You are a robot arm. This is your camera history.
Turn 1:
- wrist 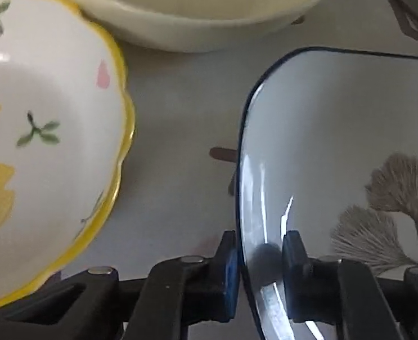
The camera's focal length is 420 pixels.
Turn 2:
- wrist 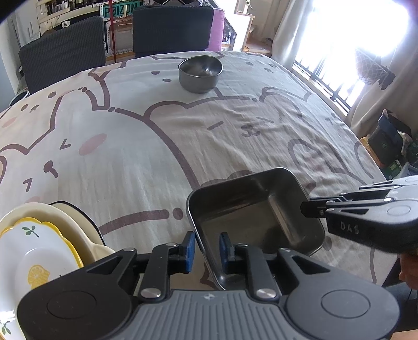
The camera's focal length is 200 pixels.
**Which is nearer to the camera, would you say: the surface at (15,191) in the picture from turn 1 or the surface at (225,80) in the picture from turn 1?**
the surface at (15,191) in the picture from turn 1

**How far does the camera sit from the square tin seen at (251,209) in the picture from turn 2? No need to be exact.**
24cm

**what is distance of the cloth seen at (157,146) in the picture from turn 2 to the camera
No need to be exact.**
27cm

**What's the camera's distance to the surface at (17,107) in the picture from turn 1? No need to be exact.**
18cm

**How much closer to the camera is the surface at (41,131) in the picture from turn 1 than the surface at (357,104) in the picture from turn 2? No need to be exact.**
139cm

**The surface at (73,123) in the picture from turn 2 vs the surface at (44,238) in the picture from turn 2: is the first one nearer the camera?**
no

